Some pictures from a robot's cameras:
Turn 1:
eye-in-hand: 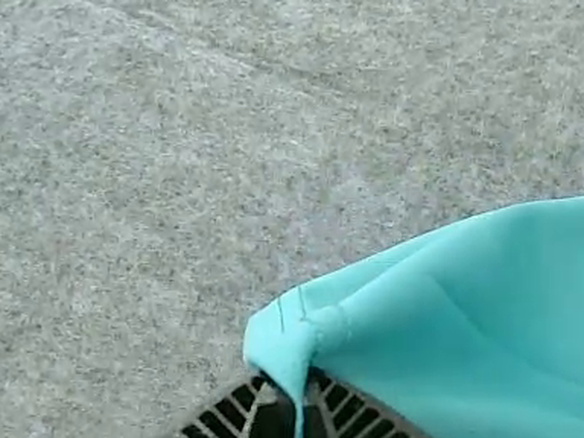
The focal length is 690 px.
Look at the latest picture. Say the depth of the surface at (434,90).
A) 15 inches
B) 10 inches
B
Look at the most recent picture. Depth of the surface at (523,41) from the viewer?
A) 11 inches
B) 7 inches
A
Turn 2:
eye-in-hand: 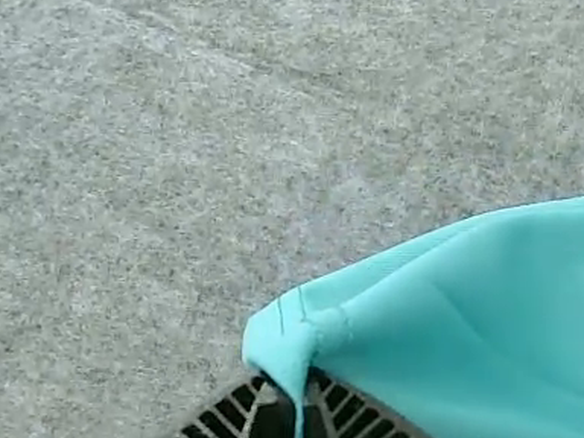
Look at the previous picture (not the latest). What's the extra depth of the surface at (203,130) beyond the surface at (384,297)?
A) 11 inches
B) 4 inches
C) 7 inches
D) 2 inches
B
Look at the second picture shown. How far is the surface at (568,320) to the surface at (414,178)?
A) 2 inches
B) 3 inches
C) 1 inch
B
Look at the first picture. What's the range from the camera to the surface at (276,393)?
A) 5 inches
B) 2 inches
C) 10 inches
A
